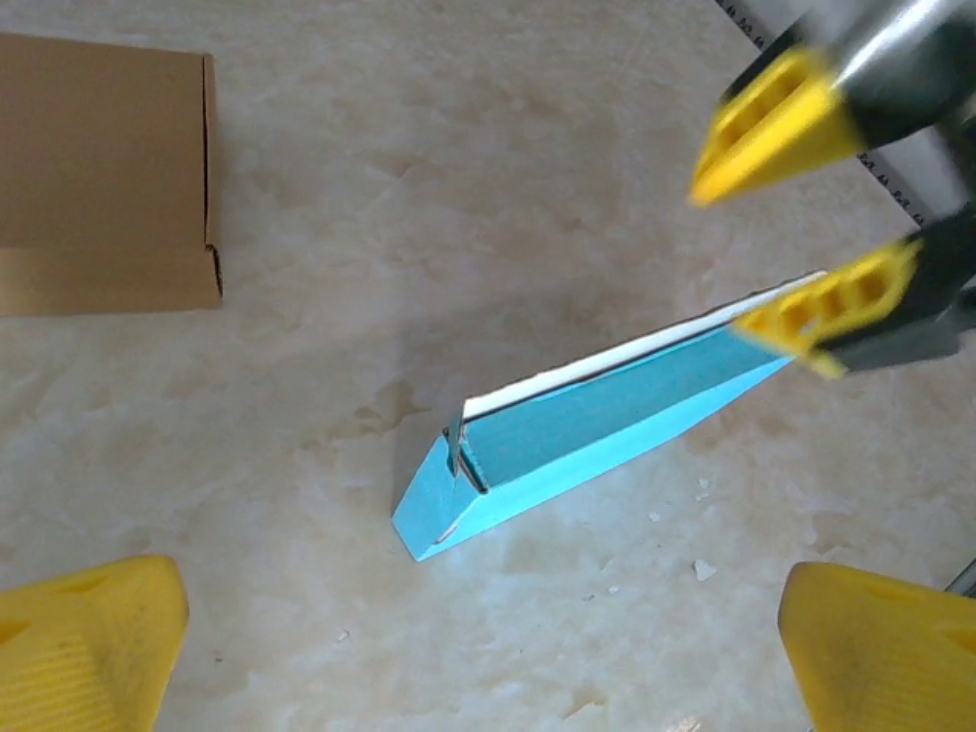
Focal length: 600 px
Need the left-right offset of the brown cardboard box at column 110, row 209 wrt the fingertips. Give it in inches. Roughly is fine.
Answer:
Left by 8 inches.
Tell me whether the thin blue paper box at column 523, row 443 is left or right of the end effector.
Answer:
Right.
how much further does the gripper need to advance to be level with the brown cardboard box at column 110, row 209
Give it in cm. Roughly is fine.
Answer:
24 centimeters.
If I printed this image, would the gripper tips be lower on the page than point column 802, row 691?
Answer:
No.
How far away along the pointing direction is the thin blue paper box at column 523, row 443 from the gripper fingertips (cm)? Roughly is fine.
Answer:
12 centimeters.
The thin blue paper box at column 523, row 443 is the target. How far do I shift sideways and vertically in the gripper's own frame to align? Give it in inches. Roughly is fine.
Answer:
Right by 1 inch, down by 2 inches.
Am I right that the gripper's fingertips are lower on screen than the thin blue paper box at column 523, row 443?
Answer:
Yes.
